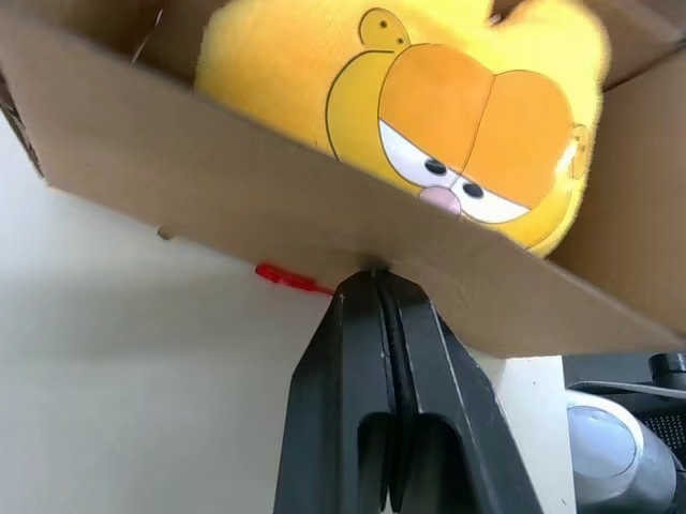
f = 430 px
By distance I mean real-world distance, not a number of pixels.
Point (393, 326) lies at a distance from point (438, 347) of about 1 centimeter.
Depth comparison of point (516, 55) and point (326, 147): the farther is point (516, 55).
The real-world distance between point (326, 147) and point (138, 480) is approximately 8 centimeters.
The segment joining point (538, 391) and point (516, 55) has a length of 11 centimeters.
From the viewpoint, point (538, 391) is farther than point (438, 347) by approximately 8 centimeters.
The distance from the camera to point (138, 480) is 8 centimeters.
